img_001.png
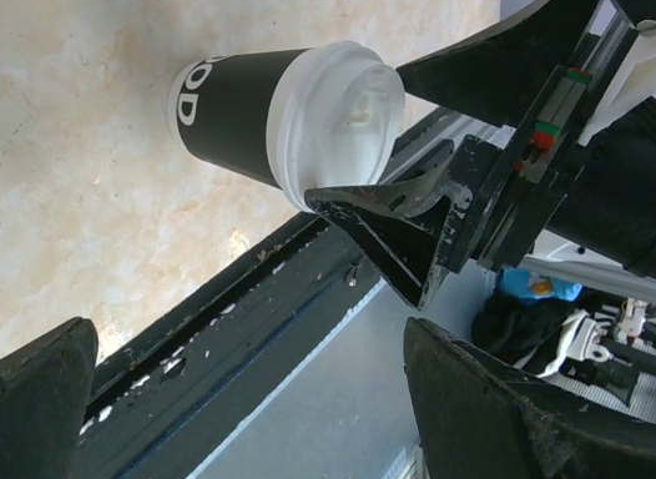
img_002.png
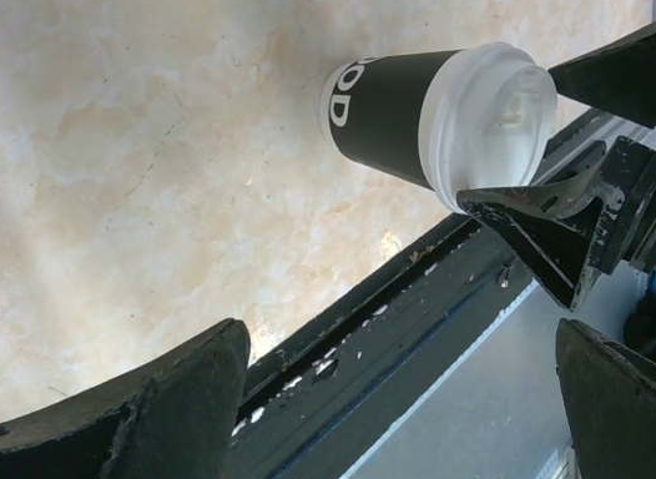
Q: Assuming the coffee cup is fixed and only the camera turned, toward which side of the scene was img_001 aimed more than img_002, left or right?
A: right
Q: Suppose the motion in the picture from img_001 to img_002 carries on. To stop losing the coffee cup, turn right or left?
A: right
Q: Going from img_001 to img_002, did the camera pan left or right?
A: left
